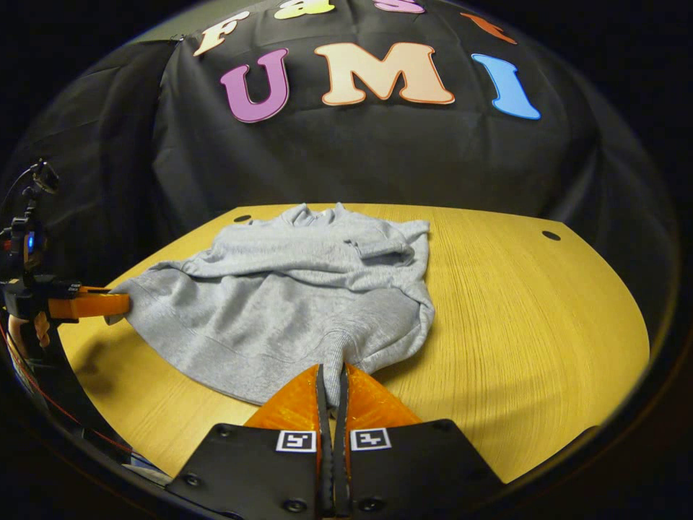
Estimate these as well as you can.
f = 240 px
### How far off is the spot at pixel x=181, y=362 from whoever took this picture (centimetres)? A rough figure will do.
Depth: 19 centimetres.

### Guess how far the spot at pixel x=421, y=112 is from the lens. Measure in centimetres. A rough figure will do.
Maybe 50 centimetres.

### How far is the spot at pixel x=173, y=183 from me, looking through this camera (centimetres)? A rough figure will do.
It's 70 centimetres away.

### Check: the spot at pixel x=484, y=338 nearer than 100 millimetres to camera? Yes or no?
no

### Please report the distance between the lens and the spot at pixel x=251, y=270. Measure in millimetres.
Depth: 344 millimetres.

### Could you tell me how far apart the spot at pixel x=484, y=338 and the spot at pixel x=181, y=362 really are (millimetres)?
Close to 354 millimetres.

